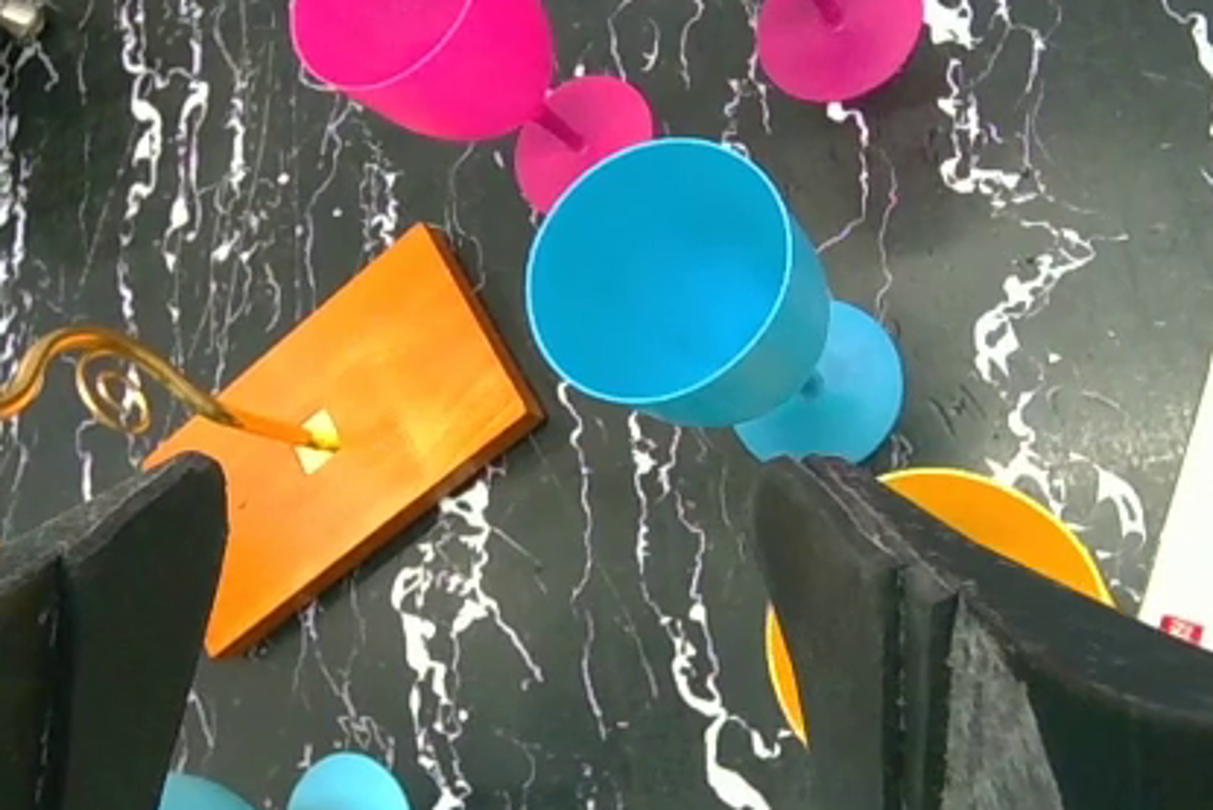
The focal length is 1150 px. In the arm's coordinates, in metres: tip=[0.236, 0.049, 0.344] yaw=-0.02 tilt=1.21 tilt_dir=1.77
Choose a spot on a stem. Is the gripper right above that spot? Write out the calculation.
Stem: at (828, 10)
Going straight down, the gripper lands at: (961, 595)
Gap right in the picture ≈ -0.028 m
Gap up in the picture ≈ 0.247 m
Picture right, in the arm's axes = (cos(yaw), sin(yaw)) = (cos(-0.02), sin(-0.02)) = (1.000, -0.020)
Picture up, in the arm's axes = (-sin(yaw), cos(yaw)) = (0.020, 1.000)
Move = gap right * picture right + gap up * picture up = -0.028 * (1.000, -0.020) + 0.247 * (0.020, 1.000) = (-0.023, 0.248) m
New position = tip + move = (0.236, 0.049) + (-0.023, 0.248) = (0.213, 0.297) m
Distance to move = sqrt((-0.023)^2 + 0.248^2) = 0.249 m
Lined up (within 0.02 m)? 0.249 >= 0.02, so no
